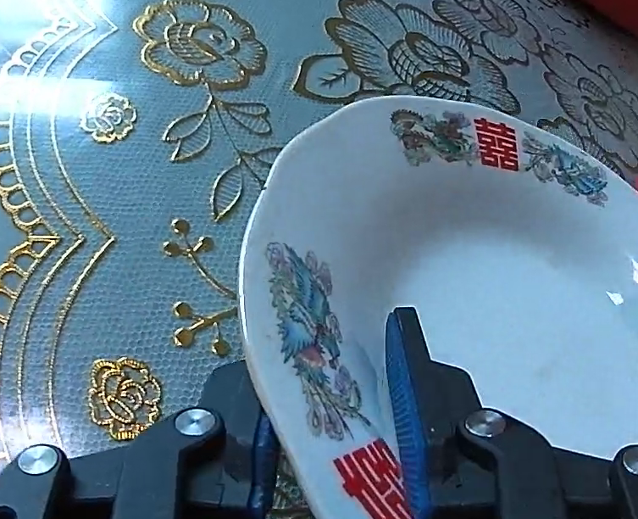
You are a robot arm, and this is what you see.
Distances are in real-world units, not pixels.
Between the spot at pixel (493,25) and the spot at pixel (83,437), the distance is 33.7cm.
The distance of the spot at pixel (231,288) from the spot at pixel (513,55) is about 25.6cm.
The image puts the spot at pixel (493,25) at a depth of 31.7cm.
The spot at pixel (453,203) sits 17.0cm from the camera.
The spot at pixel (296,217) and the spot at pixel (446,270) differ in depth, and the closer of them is the spot at pixel (296,217).
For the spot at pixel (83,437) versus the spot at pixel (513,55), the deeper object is the spot at pixel (513,55).
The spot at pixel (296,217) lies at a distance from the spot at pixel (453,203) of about 7.1cm.
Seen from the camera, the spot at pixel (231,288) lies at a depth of 15.6cm.
